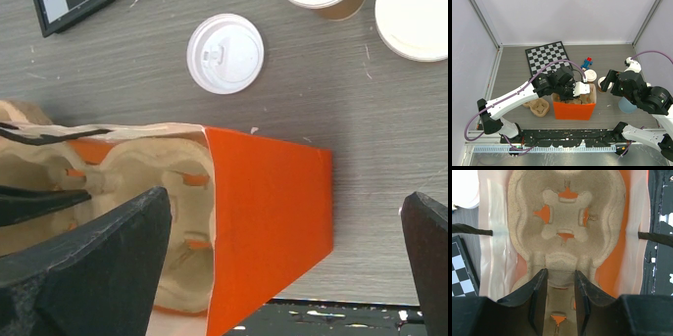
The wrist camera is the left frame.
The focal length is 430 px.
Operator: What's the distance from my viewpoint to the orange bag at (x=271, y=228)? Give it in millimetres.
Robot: 303 mm
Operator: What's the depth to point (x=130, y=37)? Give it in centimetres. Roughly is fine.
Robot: 57 cm
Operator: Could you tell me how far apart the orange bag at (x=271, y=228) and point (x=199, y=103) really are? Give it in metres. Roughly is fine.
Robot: 0.26 m
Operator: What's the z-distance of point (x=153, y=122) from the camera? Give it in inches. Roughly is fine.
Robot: 22 in
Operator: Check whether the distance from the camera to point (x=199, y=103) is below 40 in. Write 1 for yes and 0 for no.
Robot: 1
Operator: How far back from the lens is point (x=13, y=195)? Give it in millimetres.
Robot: 282 mm
